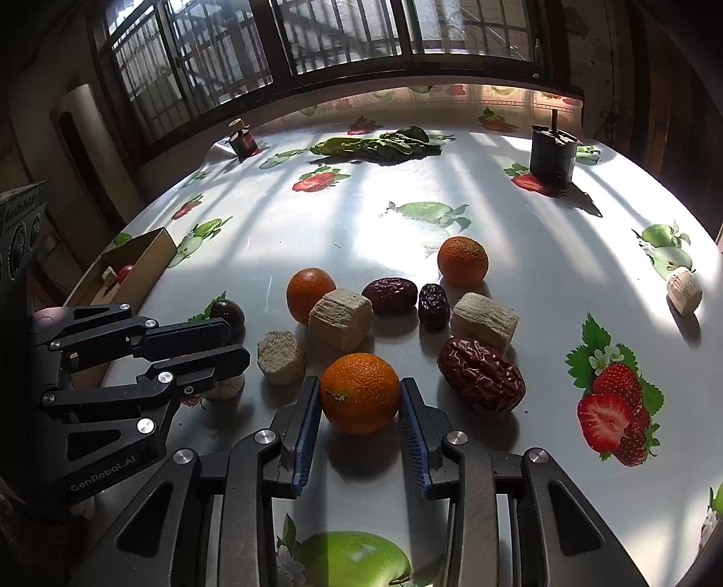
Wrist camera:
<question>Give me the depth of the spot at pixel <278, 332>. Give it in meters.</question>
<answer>It's about 0.150 meters away.</answer>
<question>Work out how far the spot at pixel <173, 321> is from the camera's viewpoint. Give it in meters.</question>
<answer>The depth is 0.202 meters.</answer>
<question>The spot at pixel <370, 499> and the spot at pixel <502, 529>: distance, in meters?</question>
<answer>Just about 0.061 meters.</answer>
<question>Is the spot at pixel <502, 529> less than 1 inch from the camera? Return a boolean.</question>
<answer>False</answer>
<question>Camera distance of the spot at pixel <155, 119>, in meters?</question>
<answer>The camera is 1.253 meters from the spot at pixel <155, 119>.</answer>
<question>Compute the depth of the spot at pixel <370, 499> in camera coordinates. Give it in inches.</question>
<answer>Roughly 3.9 inches.</answer>
